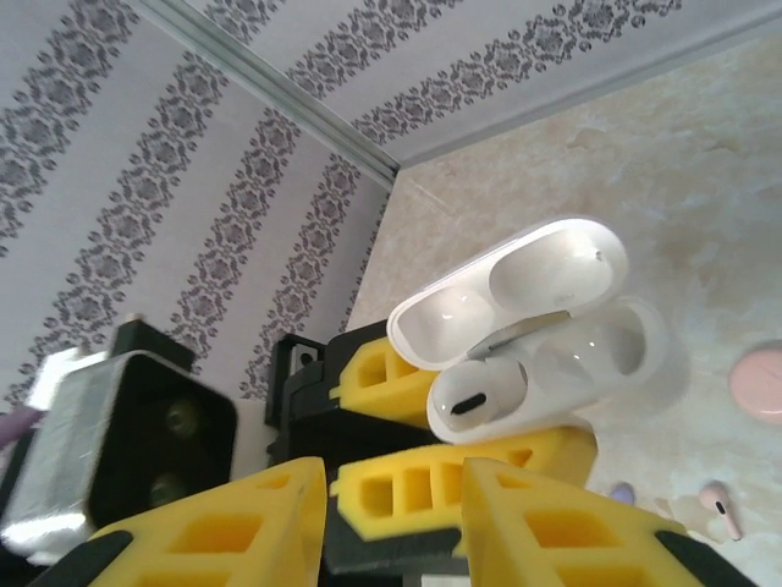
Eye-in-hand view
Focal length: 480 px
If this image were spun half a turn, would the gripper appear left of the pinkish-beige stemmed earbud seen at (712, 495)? no
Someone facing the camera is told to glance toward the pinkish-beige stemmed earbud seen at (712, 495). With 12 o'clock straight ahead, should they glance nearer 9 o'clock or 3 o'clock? 9 o'clock
